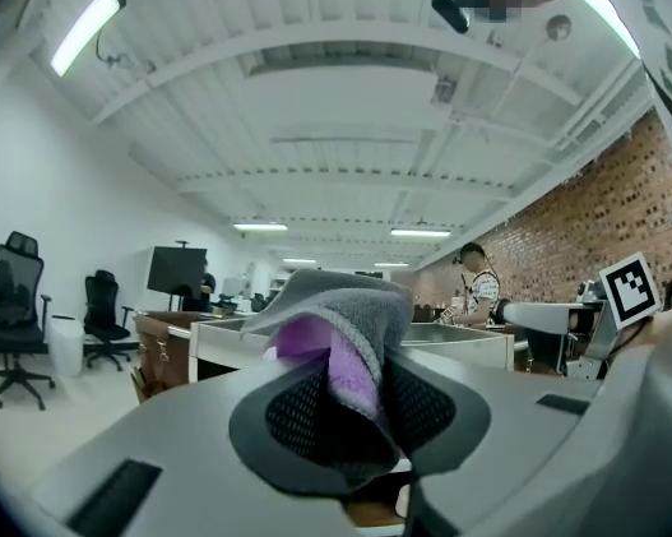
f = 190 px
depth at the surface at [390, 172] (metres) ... 2.447
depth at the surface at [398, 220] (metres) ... 4.005
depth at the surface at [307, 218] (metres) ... 4.366
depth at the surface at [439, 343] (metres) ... 0.360
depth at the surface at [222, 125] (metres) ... 1.734
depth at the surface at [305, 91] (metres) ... 1.080
